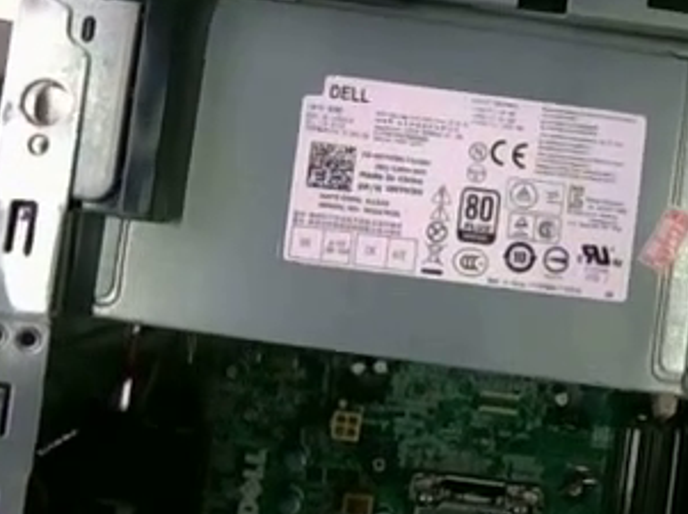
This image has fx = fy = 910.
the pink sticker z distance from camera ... 204 millimeters
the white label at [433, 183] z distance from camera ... 203 millimeters
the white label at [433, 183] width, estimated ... 42 millimeters
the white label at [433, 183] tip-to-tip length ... 77 millimeters
